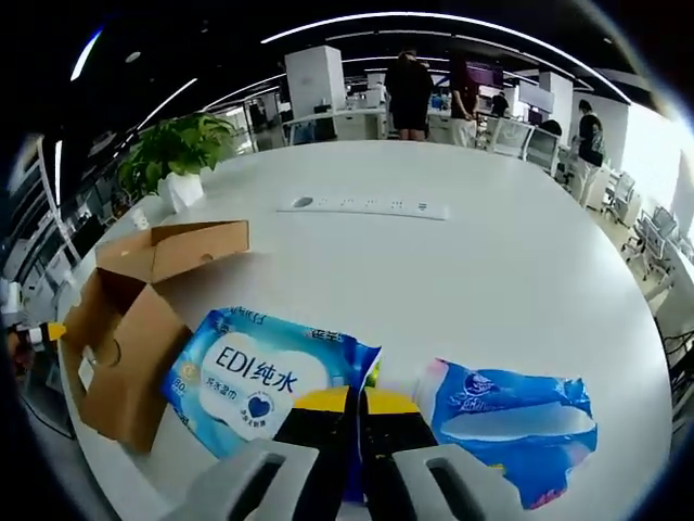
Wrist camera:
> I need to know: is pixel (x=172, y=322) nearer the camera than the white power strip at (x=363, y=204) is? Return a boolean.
true
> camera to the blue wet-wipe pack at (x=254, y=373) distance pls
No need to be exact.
14cm
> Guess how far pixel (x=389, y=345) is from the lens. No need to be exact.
19cm
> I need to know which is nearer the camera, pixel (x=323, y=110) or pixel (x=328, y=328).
pixel (x=328, y=328)
